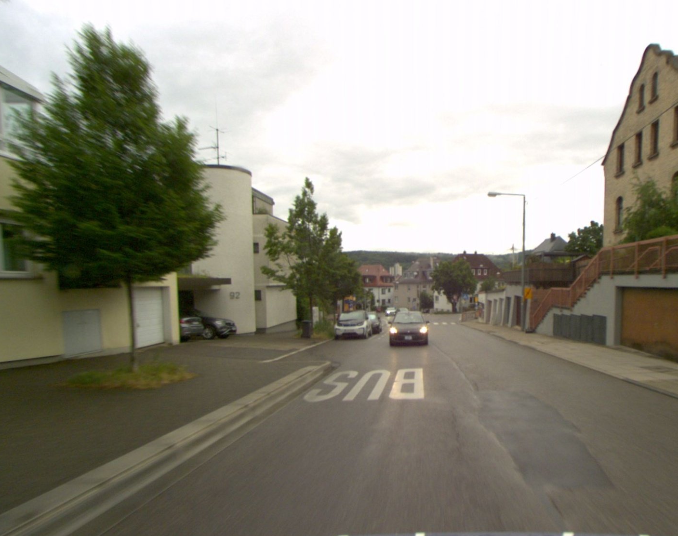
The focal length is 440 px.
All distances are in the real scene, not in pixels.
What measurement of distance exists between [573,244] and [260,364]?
2650 inches

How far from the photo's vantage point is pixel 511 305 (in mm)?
31426

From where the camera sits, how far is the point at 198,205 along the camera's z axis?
9.78 m

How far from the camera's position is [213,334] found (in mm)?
21606

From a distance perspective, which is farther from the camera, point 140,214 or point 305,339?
point 305,339

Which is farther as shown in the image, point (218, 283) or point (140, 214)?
point (218, 283)

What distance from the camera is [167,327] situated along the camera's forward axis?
18.0 metres

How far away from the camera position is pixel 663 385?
7533 mm

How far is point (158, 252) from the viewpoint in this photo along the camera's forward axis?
9521mm

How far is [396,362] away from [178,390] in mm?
6308

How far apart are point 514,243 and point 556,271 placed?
29722 millimetres

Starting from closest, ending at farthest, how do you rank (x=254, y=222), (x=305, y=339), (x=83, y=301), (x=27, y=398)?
(x=27, y=398)
(x=83, y=301)
(x=305, y=339)
(x=254, y=222)

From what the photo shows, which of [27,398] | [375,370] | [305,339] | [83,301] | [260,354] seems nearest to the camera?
[27,398]

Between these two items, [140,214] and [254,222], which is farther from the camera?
[254,222]

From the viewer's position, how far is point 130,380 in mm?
9866

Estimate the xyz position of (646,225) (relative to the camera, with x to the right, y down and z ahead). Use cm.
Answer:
(1330, -190, 1707)

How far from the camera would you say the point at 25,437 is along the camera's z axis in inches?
253

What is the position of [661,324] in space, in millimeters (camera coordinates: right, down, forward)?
(9163, 1535, 10855)

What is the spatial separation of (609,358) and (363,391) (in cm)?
804

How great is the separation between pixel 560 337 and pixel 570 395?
13.4 meters

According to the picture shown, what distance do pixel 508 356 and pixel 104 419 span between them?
1144cm

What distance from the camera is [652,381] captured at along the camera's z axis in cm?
814

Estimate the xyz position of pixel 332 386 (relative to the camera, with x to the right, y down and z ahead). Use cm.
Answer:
(-7, 268, 984)
